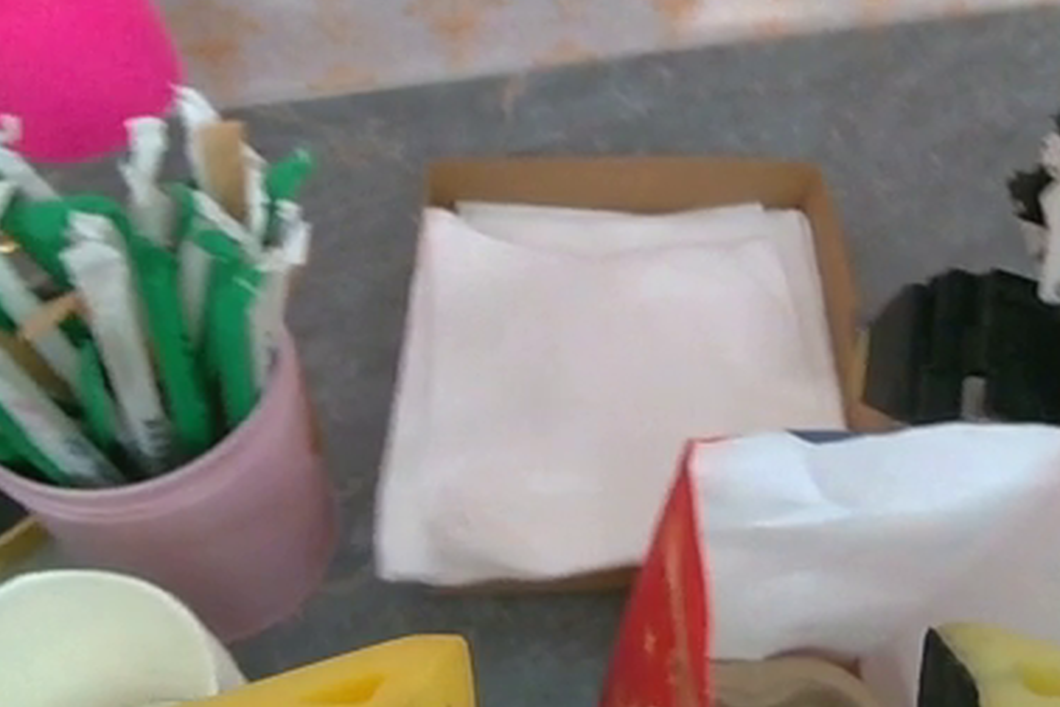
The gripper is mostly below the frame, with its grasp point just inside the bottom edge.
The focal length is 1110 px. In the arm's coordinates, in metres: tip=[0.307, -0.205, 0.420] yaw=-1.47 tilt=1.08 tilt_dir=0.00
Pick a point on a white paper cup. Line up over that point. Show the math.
White paper cup: pixel (60, 655)
Spot straight below the gripper: below the picture
Offset right in the picture: about -0.152 m
Offset up in the picture: about 0.075 m
Picture right, in the arm's axes = (cos(yaw), sin(yaw)) = (cos(-1.47), sin(-1.47)) = (0.101, -0.995)
Picture up, in the arm's axes = (-sin(yaw), cos(yaw)) = (0.995, 0.101)
Move = offset right * picture right + offset up * picture up = -0.152 * (0.101, -0.995) + 0.075 * (0.995, 0.101) = (0.059, 0.159) m
Target = tip + move = (0.307, -0.205) + (0.059, 0.159) = (0.366, -0.046) m
Length of the move = sqrt(0.059^2 + 0.159^2) = 0.170 m
Lined up already (within 0.02 m)? 0.170 >= 0.02, so no
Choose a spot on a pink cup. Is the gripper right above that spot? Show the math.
Pink cup: pixel (234, 528)
Spot straight below the gripper: below the picture
Offset right in the picture: about -0.119 m
Offset up in the picture: about 0.134 m
Picture right, in the arm's axes = (cos(yaw), sin(yaw)) = (cos(-1.47), sin(-1.47)) = (0.101, -0.995)
Picture up, in the arm's axes = (-sin(yaw), cos(yaw)) = (0.995, 0.101)
Move = offset right * picture right + offset up * picture up = -0.119 * (0.101, -0.995) + 0.134 * (0.995, 0.101) = (0.121, 0.132) m
Target = tip + move = (0.307, -0.205) + (0.121, 0.132) = (0.428, -0.073) m
Length of the move = sqrt(0.121^2 + 0.132^2) = 0.179 m
Lined up (within 0.02 m)? 0.179 >= 0.02, so no
